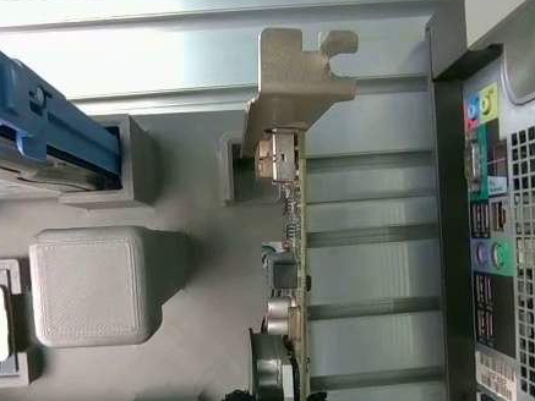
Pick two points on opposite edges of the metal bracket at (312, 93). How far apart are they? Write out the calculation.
Actual size ≈ 2.4 cm
Edges: (258, 92), (354, 95)
Apparent size = √((354 - 258)² + (95 - 92)²) = 96 px
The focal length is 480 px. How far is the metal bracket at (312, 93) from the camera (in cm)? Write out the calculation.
Distance from the camera = focal length · actual size / apparent size = 480 · 2.4 / 96 = 12.0 cm
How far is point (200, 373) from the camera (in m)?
0.260
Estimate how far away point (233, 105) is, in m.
0.257
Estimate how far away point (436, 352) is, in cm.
26.8
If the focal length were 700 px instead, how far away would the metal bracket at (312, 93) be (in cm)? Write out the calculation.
Distance from the camera = focal length · actual size / apparent size = 700 · 2.4 / 96 = 17.5 cm
